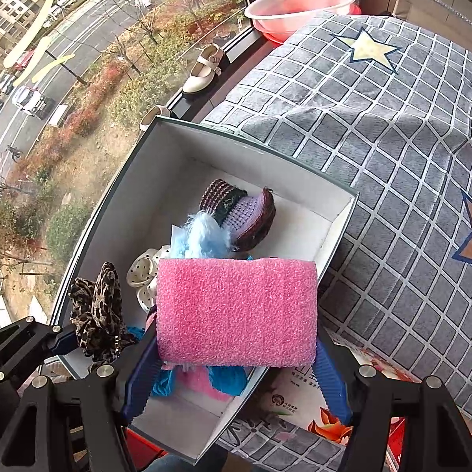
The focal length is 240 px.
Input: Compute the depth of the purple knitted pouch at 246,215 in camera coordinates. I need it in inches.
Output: The purple knitted pouch at 246,215 sits about 9.0in away.
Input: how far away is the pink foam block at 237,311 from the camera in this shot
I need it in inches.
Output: 3.8in, roughly.
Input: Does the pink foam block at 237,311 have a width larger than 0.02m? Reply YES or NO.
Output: YES
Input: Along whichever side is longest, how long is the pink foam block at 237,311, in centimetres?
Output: 6.9cm or so.
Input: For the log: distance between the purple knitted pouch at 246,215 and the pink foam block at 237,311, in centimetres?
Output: Around 14.6cm, point to point.
